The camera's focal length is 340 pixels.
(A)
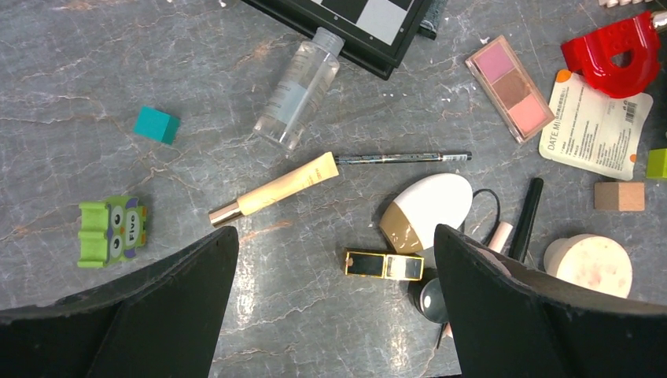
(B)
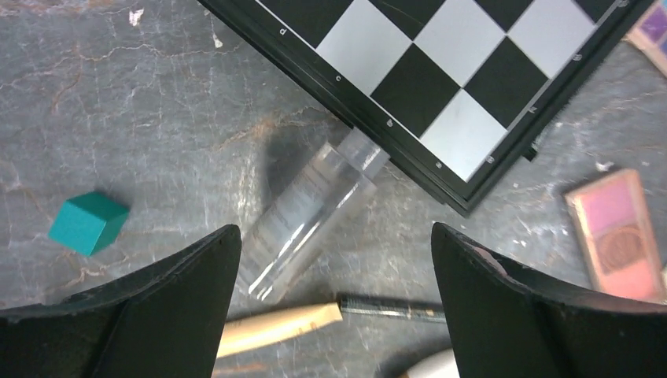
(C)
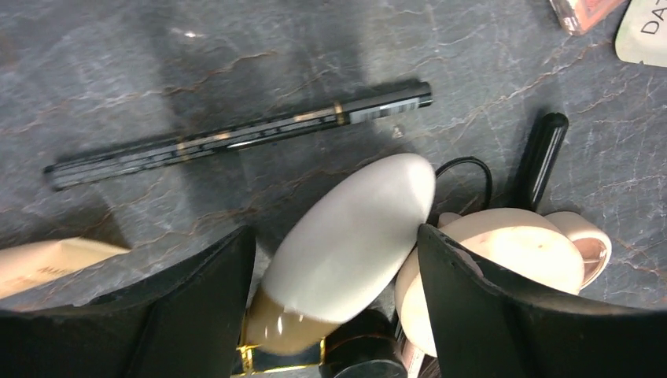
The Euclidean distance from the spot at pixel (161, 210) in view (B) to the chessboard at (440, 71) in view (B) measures 18.7cm.
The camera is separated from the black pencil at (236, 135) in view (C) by 12.1cm.
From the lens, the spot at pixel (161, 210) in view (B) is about 21.6cm away.
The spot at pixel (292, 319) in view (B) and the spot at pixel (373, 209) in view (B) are 8.8cm apart.
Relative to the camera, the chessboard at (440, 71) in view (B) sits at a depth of 17.6cm.
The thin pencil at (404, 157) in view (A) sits 33.5cm from the camera.
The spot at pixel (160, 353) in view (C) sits 6.9cm from the camera.
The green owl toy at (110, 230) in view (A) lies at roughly 25.3cm from the camera.
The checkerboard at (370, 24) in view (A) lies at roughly 30.1cm from the camera.
